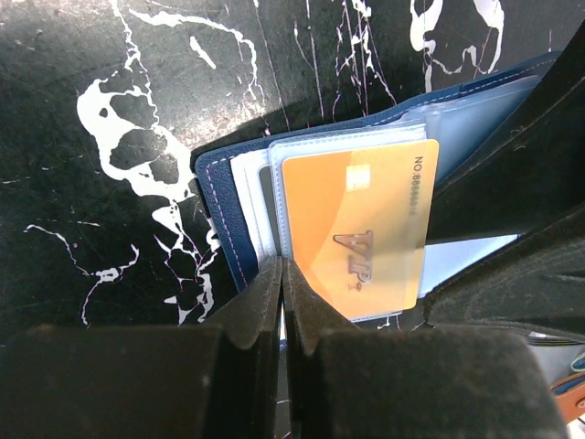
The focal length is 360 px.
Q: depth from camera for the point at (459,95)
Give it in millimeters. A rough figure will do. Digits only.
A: 134
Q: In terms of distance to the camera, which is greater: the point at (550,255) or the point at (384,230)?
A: point at (384,230)
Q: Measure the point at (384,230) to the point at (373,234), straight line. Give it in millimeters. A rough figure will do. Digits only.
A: 5
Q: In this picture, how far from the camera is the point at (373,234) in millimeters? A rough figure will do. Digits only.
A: 143
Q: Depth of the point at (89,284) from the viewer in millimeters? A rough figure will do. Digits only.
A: 117
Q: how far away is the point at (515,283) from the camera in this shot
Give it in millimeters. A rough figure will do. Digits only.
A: 107
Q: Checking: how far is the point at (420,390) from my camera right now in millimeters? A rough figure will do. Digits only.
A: 30
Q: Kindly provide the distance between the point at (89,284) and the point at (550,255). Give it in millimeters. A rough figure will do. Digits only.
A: 141
